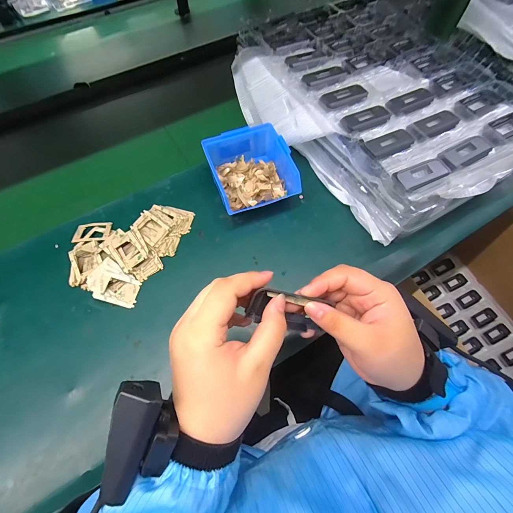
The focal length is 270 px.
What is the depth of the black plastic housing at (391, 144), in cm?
40.0
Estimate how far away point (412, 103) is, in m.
0.431
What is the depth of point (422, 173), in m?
0.366
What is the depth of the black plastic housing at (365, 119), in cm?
42.1
